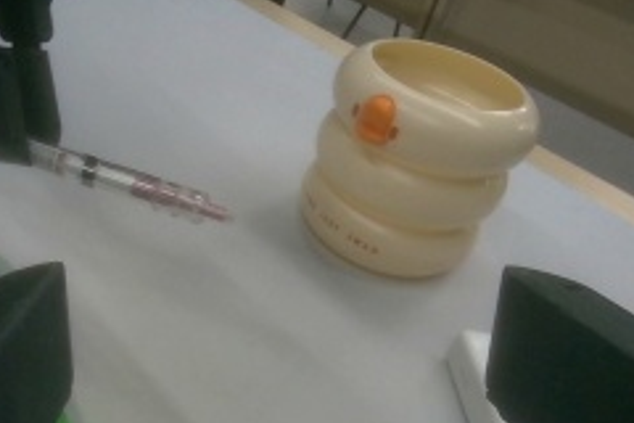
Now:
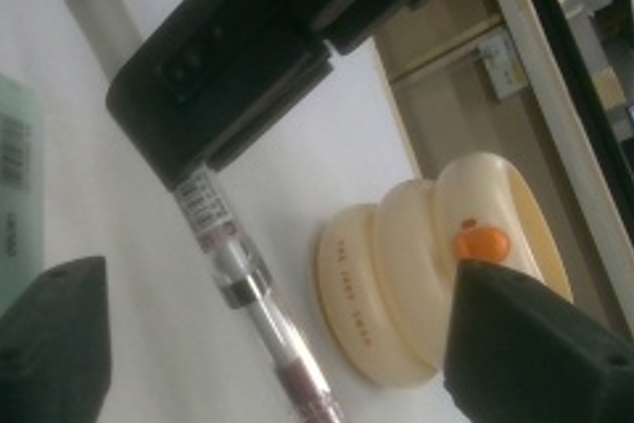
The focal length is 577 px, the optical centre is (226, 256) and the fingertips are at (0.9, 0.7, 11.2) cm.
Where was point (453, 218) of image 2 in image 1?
[349, 116]
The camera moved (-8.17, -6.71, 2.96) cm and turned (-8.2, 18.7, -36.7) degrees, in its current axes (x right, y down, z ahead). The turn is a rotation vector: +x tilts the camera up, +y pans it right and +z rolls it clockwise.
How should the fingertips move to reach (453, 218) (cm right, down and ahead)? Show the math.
In image 1: (349, 116)
Lens distortion: small
Without the rotation = (349, 116) rotated by (8.2, -18.7, 36.7) degrees = (257, 82)
Parallax in x = 257 − 453 = -196 px
Pixels from centre = 257 − 226 = 31 px
Depth = (focal length × move right − pixels from centre × move ahead) / parallax = (577 × (-8.17) − 31 × 2.96) / (-196) = (-4714.09 − 91.76) / (-196) = -4805.85 / (-196) = 24.5 cm
Right of the camera = (x − centre x) × depth / focal length = (453 − 226) × 24.5 / 577 = 9.6 cm
Down from the camera = (y − centre y) × depth / focal length = (218 − 256) × 24.5 / 577 = -1.6 cm
From the fingertips = (right, down, depth) − fingertips = (9.6, -1.6, 24.5) − (0.9, 0.7, 11.2) = (8.7, -2.3, 13.3) cm
Is that point where the fingertips would close? no
